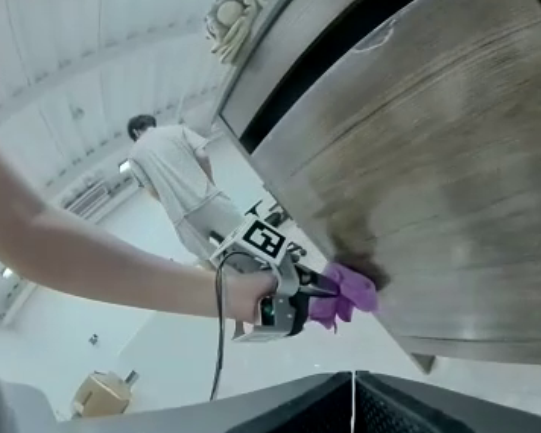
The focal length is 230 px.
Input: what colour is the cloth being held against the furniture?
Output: purple
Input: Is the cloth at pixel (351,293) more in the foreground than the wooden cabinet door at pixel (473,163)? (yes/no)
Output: No
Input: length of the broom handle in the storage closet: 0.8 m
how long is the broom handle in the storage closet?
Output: 0.8 m
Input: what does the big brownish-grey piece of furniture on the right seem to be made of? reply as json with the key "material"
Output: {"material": "wood"}
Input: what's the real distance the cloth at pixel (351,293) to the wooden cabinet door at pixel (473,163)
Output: Roughly 271 mm.
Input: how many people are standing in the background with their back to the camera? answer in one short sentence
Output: there's one person standing in the background.
